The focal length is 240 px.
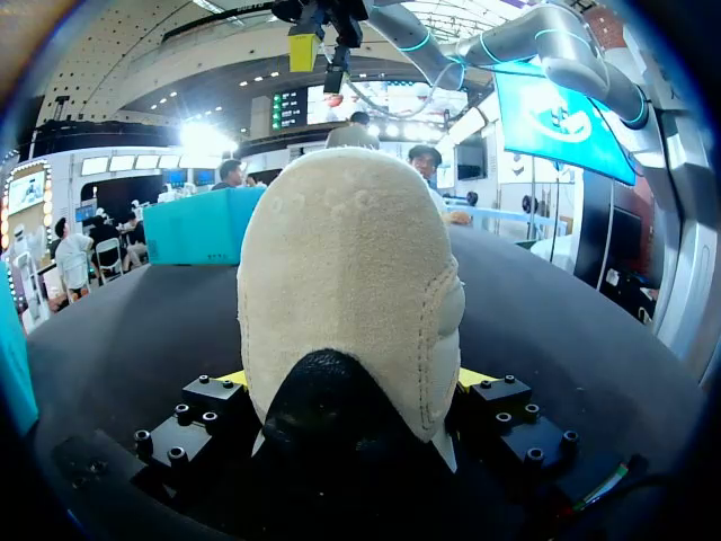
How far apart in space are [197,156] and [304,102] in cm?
323.2

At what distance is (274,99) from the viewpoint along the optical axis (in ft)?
16.752

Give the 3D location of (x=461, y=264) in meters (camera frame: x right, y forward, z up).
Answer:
(0.178, 0.385, 0.020)

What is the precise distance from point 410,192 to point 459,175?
565.0cm

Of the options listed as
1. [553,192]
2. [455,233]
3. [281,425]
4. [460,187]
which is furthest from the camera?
[460,187]

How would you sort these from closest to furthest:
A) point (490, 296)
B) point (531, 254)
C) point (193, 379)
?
point (193, 379) → point (490, 296) → point (531, 254)

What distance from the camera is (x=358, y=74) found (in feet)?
14.717

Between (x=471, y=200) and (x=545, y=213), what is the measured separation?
1819 mm

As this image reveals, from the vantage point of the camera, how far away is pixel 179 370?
5.32 inches

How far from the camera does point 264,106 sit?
5181 mm

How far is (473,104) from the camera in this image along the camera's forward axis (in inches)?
162.91

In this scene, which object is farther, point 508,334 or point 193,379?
point 508,334

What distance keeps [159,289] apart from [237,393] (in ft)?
1.149

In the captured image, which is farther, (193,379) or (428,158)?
(428,158)

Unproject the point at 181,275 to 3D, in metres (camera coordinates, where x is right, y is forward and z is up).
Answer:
(-0.315, 0.342, 0.001)

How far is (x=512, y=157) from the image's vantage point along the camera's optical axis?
333.1 centimetres

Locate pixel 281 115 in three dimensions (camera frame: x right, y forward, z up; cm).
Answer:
(-215.0, 530.8, 448.0)

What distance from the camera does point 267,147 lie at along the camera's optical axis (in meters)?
5.835

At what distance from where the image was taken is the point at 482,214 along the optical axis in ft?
6.133

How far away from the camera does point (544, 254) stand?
144.0cm

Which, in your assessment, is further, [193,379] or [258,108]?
[258,108]

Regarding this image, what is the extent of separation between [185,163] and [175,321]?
21.613 ft

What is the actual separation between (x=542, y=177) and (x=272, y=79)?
668.0cm
